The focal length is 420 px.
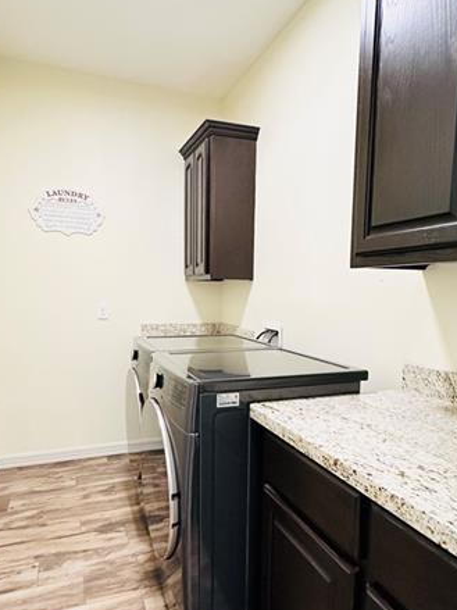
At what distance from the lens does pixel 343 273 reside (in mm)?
1842

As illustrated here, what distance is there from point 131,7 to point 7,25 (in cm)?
74

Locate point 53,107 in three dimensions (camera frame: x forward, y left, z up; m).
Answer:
(2.85, 1.14, 1.27)

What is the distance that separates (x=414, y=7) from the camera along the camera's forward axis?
1.12 metres

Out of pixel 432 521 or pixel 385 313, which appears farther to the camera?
pixel 385 313

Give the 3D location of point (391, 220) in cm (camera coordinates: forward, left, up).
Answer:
(117, -45, 22)

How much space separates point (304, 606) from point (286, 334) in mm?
1417

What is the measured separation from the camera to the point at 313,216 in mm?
2067

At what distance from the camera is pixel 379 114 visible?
4.03 ft

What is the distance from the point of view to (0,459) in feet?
9.05

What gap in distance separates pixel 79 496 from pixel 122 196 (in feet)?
6.60

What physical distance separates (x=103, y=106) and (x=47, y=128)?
0.40 meters

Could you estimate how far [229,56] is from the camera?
105 inches

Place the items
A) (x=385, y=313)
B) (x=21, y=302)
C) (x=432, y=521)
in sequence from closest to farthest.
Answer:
(x=432, y=521) → (x=385, y=313) → (x=21, y=302)

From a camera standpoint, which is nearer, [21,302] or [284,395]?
[284,395]

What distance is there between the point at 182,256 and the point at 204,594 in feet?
7.74

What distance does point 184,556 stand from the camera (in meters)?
1.28

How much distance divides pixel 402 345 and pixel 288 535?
0.79 meters

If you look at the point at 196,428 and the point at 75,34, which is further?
the point at 75,34

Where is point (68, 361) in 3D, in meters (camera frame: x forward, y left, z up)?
(2.93, 1.13, -0.42)

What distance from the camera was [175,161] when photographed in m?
3.16

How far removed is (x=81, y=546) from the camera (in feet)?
6.30

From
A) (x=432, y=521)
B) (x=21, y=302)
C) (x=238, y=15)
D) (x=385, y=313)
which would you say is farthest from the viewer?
(x=21, y=302)
